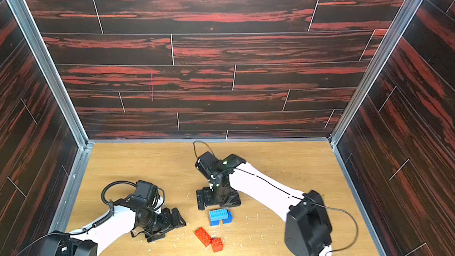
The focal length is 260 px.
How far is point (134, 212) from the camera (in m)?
0.644
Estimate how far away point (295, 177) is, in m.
1.096
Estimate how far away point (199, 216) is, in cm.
98.0
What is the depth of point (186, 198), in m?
1.031
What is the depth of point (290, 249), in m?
0.588
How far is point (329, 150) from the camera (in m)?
1.190
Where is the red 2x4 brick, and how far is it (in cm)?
(204, 238), 91.0 cm
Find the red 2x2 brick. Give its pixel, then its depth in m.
(217, 245), 0.874 m
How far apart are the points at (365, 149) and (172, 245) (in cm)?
83.3
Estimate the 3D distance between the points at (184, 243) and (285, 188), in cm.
46.7
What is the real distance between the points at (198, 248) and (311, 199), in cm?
47.7
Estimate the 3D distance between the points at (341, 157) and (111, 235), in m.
1.099
